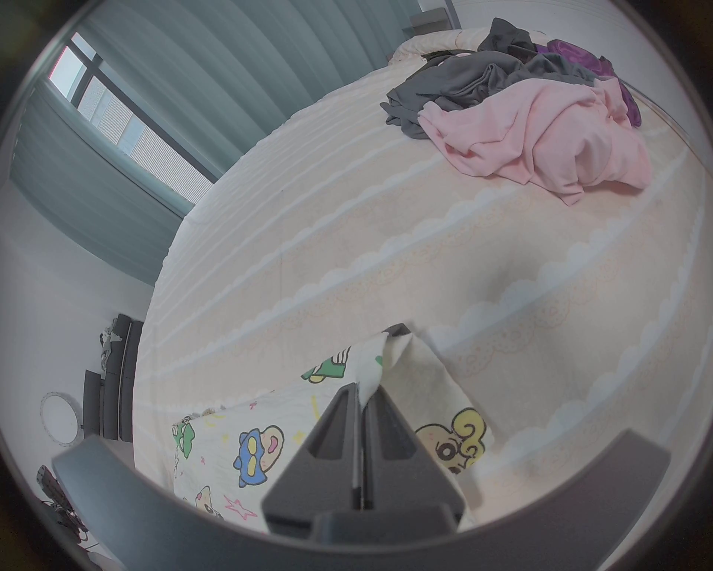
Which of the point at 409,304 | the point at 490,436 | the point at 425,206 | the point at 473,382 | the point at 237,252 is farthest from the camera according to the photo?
the point at 237,252

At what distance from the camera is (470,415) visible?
72 mm

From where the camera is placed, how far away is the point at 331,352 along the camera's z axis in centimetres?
13.2

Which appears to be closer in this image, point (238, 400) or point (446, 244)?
point (446, 244)

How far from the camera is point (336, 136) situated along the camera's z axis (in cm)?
30.2

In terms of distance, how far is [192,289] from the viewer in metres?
0.316

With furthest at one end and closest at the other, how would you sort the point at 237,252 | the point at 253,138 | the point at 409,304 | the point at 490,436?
the point at 253,138
the point at 237,252
the point at 409,304
the point at 490,436

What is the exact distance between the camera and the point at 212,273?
28.9cm

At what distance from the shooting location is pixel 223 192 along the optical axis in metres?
0.568

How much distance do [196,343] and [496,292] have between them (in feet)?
1.162

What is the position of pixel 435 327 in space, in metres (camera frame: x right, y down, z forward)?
(0.048, 0.025, 0.109)

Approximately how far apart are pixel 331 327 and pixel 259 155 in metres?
0.740

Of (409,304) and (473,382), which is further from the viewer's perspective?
(409,304)

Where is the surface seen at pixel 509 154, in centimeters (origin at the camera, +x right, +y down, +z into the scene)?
(12.2, -10.5, 10.9)

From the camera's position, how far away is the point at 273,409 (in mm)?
109

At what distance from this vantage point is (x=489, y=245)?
0.112 meters

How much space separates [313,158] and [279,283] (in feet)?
0.796

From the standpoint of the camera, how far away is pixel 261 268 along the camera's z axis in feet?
0.707

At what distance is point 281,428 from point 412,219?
177mm

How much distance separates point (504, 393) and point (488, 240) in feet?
0.312

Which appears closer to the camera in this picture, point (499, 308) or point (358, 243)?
point (499, 308)

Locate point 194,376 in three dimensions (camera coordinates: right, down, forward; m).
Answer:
(-0.224, 0.124, 0.202)

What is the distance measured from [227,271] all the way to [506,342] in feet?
1.095
